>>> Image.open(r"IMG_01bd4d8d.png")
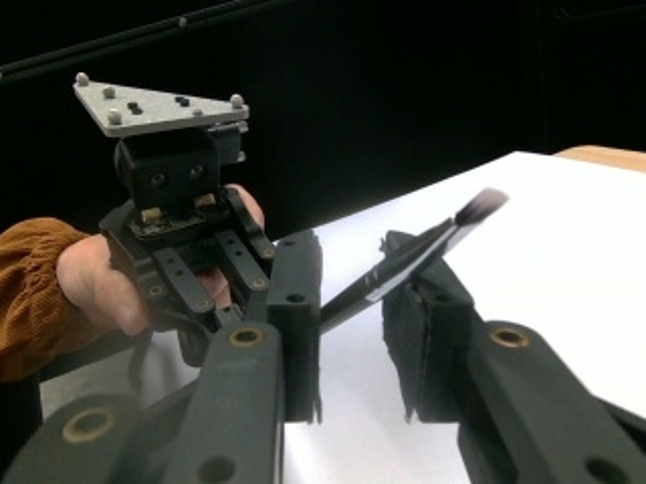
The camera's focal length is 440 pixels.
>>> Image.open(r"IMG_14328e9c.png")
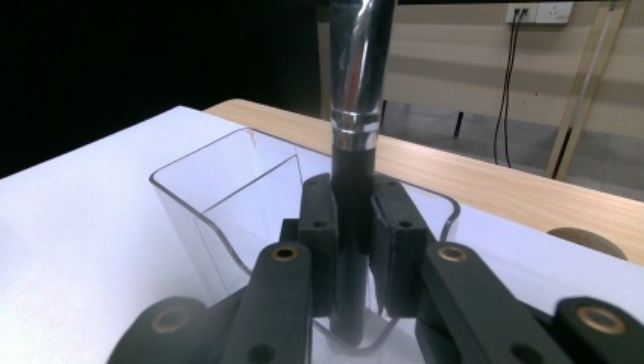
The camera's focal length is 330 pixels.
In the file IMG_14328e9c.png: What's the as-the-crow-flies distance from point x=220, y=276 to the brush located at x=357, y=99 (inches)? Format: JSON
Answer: {"estimate_in": 4.4}
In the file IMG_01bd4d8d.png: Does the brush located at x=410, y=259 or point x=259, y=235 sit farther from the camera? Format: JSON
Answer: {"estimate": "point x=259, y=235"}
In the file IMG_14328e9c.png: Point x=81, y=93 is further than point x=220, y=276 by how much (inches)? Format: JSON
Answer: {"estimate_in": 21.4}
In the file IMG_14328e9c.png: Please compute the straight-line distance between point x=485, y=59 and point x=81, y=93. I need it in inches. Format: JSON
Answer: {"estimate_in": 48.3}
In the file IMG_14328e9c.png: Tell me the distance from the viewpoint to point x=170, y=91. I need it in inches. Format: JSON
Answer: {"estimate_in": 33.4}
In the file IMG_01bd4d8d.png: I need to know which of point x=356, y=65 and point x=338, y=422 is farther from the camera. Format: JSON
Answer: {"estimate": "point x=356, y=65"}
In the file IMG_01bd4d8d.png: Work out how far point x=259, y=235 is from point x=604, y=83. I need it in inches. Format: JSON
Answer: {"estimate_in": 46.0}
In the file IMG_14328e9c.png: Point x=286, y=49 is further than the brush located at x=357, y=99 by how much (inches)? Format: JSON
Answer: {"estimate_in": 41.3}
